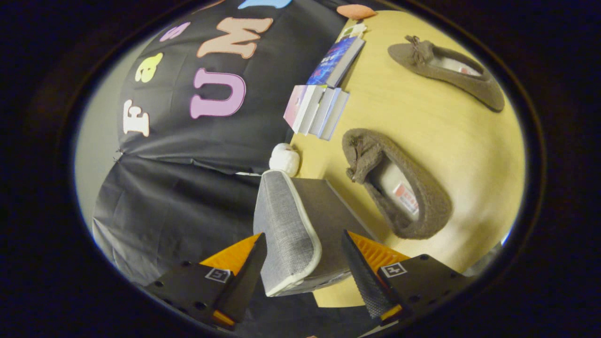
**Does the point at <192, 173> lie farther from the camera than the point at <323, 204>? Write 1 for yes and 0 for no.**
1

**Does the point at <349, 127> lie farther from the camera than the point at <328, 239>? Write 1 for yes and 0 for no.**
1

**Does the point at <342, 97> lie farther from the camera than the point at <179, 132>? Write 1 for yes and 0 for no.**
0

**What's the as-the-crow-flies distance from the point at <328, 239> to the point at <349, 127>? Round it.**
28 cm

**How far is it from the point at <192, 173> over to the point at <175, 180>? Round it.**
12 cm

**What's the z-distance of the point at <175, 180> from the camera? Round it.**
63 cm

